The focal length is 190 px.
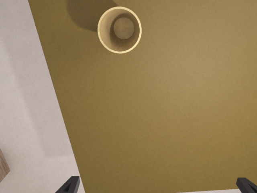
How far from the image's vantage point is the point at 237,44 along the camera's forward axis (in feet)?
1.354

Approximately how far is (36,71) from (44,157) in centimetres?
68.1

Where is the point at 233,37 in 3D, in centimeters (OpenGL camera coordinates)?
(22.7, 12.8, -40.8)

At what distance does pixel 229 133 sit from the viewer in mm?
497

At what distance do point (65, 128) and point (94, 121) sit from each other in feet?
3.052

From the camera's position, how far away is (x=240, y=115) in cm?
47.6

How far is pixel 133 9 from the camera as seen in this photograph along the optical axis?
1.297 feet

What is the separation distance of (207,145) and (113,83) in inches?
12.12

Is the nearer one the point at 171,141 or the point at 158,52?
the point at 158,52

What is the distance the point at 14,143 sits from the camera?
1410 mm

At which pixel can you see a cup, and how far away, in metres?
(119, 29), 0.407 metres

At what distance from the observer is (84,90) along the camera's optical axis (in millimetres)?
467

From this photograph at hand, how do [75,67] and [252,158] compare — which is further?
[252,158]

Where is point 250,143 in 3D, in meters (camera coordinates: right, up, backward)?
(0.328, -0.127, -0.505)

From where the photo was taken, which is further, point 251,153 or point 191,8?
point 251,153

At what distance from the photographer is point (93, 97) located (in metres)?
0.474

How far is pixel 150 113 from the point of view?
0.484 m

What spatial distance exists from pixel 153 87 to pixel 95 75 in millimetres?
143
